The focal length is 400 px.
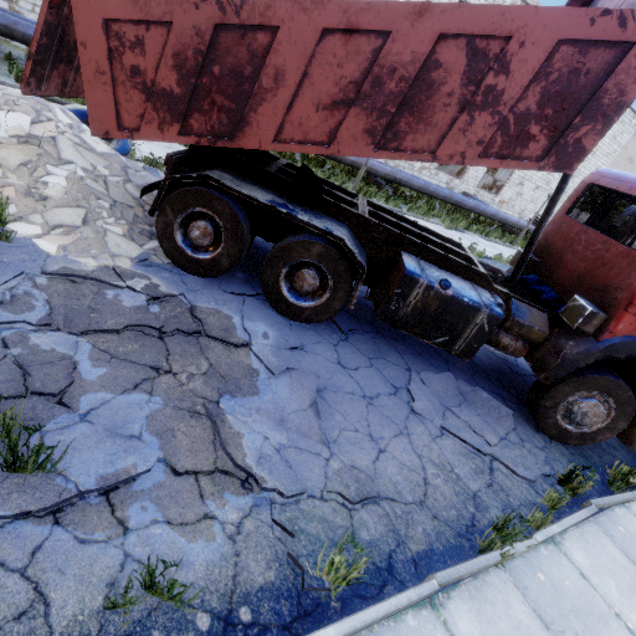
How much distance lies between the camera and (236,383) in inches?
163

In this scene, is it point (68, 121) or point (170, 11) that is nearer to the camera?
point (170, 11)

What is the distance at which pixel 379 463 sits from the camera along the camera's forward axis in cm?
424

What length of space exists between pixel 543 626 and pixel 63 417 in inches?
168

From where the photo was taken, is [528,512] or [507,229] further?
[507,229]

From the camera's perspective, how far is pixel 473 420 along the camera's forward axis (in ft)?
18.8

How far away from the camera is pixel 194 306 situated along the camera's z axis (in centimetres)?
496

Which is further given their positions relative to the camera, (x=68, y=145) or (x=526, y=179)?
(x=526, y=179)

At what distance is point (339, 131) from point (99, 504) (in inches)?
161

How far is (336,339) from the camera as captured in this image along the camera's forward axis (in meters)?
5.91

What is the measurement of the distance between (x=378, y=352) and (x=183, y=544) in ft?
13.1

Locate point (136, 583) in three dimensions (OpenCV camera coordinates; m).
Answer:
(-1.12, 1.61, 2.47)

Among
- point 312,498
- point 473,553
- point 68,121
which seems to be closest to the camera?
point 312,498

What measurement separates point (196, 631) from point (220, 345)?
2703mm

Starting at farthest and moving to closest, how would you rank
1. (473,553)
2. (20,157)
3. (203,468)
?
(20,157), (473,553), (203,468)

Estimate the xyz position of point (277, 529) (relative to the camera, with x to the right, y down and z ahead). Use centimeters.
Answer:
(-32, 162, 316)

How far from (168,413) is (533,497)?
4.27 meters

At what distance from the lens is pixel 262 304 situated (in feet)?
18.8

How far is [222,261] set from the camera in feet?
17.6

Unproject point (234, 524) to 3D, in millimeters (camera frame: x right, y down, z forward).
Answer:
(-635, 1531, 3033)

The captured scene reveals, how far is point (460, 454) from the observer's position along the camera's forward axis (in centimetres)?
499

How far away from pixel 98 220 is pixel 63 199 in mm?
519

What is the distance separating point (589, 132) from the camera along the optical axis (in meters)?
4.12
